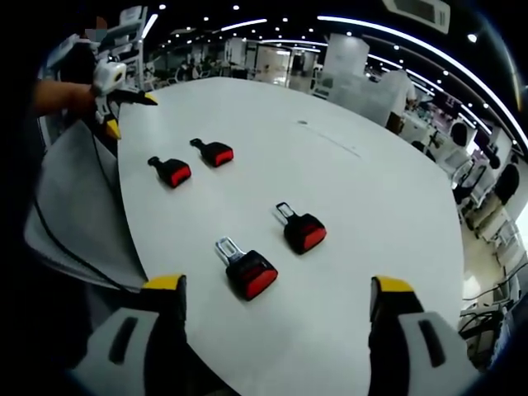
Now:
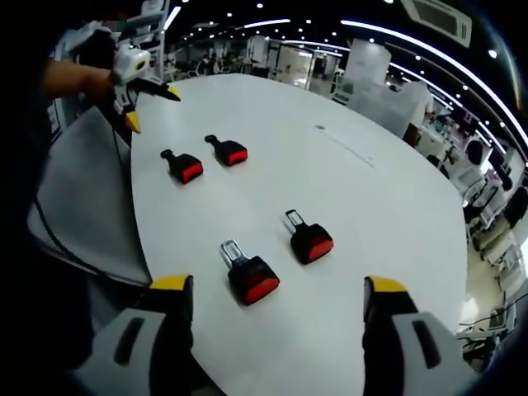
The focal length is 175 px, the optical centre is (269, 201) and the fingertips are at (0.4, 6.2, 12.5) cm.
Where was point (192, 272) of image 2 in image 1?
[185, 272]
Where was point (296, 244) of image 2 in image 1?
[290, 235]
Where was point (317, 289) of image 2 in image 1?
[315, 278]
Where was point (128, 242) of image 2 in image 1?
[124, 251]
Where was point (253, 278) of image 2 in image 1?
[251, 272]
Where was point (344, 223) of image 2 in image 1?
[334, 211]
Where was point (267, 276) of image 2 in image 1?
[265, 269]
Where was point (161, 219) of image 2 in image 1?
[153, 224]
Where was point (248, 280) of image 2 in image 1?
[246, 275]
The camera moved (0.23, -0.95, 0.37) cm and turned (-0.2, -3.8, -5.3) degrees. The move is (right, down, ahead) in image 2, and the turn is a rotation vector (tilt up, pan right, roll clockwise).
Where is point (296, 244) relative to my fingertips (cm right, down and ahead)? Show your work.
In image 1: (290, 235)
Lens distortion: small
With the camera's turn undone = (290, 235) rotated by (0.2, 3.8, 5.3) degrees = (299, 237)
Parallax in y = 237 - 244 = -7 px, too small to triangulate
Depth by eye ≈ 23.7 cm
Right of the camera ≈ 3.8 cm
Down from the camera ≈ 6.0 cm
Offset = (right, down, depth) - fingertips = (3.8, 6.0, 23.7) - (0.4, 6.2, 12.5) = (3.4, -0.2, 11.2) cm
Between the fingers? no
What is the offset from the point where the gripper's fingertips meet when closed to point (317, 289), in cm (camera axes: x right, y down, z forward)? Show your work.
In image 1: (315, 278)
Lens distortion: too large to triangulate
Depth by eye ≈ 20.7 cm
Right of the camera ≈ 6.4 cm
Down from the camera ≈ 11.8 cm
Offset = (right, down, depth) - fingertips = (6.4, 11.8, 20.7) - (0.4, 6.2, 12.5) = (6.0, 5.6, 8.2) cm
Between the fingers? no
